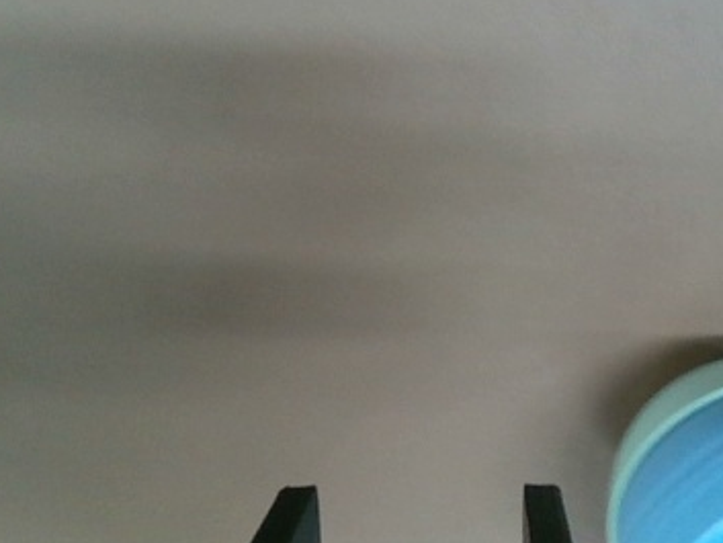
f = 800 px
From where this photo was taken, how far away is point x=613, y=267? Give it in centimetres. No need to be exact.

about 33 centimetres

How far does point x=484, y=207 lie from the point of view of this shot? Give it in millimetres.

about 330 millimetres

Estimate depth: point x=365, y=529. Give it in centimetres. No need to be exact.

about 40 centimetres

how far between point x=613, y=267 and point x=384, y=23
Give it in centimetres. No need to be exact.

about 14 centimetres

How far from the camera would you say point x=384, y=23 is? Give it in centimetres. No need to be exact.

about 31 centimetres

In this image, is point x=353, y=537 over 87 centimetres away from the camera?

no

